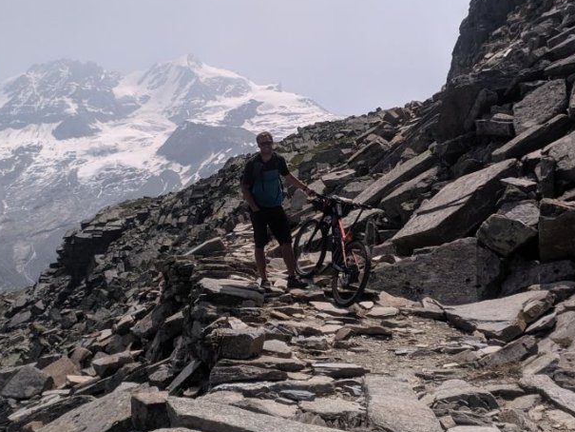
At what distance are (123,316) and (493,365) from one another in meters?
15.4

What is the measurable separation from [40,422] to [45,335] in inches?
1094

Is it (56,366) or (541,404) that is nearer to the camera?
(541,404)

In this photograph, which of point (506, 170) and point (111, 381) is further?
point (506, 170)

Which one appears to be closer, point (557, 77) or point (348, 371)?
point (348, 371)

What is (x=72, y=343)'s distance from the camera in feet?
92.2

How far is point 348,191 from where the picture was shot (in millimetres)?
25408

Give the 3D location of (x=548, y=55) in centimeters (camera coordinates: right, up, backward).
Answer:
(956, 592, -2177)

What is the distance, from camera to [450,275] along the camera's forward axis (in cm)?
1550

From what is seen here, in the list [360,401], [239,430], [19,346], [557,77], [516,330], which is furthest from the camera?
[19,346]

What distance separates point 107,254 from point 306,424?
1662 inches

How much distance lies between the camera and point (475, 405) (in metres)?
8.69

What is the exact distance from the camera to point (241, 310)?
516 inches

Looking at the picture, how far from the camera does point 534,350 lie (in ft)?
35.4

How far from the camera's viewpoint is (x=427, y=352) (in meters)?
11.5

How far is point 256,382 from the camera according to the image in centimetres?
973

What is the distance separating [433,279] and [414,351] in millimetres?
4355

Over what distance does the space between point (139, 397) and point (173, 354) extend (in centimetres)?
452

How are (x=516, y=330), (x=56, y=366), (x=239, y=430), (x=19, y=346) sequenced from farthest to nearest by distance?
1. (x=19, y=346)
2. (x=56, y=366)
3. (x=516, y=330)
4. (x=239, y=430)

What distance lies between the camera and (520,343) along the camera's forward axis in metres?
10.9

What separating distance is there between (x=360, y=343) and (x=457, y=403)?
3.60m

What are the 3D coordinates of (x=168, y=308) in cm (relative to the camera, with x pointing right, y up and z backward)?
(-313, -238, -1570)

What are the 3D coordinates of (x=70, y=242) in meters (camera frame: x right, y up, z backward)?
(-19.66, -2.29, -53.15)
